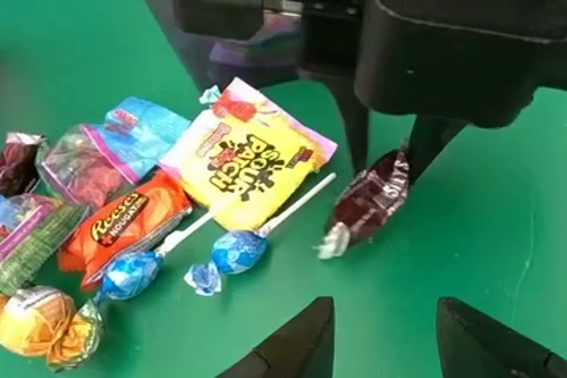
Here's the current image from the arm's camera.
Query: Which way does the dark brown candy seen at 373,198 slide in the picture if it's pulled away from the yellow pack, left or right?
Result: right
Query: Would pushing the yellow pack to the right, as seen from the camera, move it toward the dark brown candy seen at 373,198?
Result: yes
